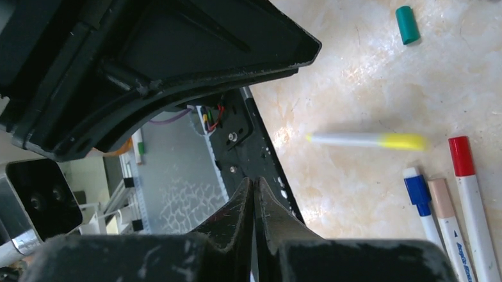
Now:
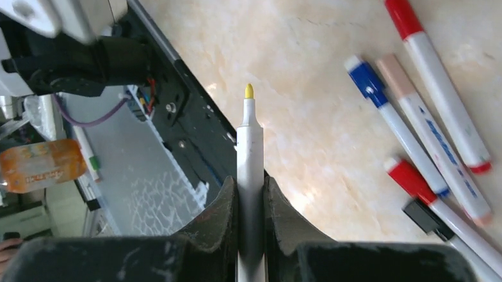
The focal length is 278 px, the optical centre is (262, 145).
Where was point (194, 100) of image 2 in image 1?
[255, 137]
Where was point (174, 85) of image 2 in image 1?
[241, 119]
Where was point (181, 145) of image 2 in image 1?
[232, 170]
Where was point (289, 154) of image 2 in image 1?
[329, 217]
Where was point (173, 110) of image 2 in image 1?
[234, 139]
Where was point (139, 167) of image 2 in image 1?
[184, 170]
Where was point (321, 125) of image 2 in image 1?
[365, 205]
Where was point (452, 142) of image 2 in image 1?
[474, 267]
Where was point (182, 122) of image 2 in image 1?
[239, 151]
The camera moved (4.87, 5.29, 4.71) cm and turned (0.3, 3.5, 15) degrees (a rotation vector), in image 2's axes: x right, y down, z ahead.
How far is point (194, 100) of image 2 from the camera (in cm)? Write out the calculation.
Same point in image 1: (255, 137)
Lens distortion: small
With the camera's turn undone = (255, 137) rotated by (-0.3, -3.5, -15) degrees = (237, 143)
Disparity in x = 237 − 194 = 43 px
Pixels from centre = 237 − 262 = -25 px
Depth = (focal length × move right − pixels from centre × move ahead) / disparity = (278 × 4.87 − (-25) × 4.71) / 43 = (1353.86 − (-117.75)) / 43 = 1471.61 / 43 = 34.2 cm
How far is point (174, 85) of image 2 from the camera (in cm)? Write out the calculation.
Same point in image 1: (241, 119)
Lens distortion: small
With the camera's turn undone = (241, 119) rotated by (-0.3, -3.5, -15) degrees = (218, 129)
Disparity in x = 218 − 174 = 44 px
Pixels from centre = 218 − 262 = -44 px
Depth = (focal length × move right − pixels from centre × move ahead) / disparity = (278 × 4.87 − (-44) × 4.71) / 44 = (1353.86 − (-207.24)) / 44 = 1561.1 / 44 = 35.5 cm
